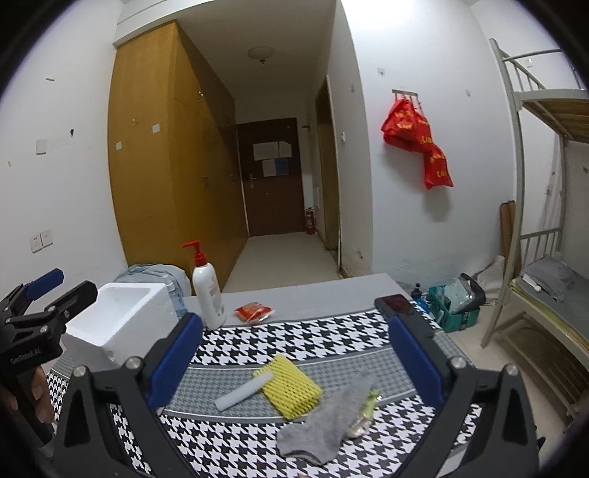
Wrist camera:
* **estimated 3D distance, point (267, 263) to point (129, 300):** 244.7 cm
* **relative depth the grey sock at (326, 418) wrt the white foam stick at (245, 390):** -5.4 cm
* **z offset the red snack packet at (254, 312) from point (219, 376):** 14.3 cm
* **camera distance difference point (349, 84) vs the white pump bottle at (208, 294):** 80.4 cm
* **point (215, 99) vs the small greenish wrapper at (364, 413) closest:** the small greenish wrapper at (364, 413)
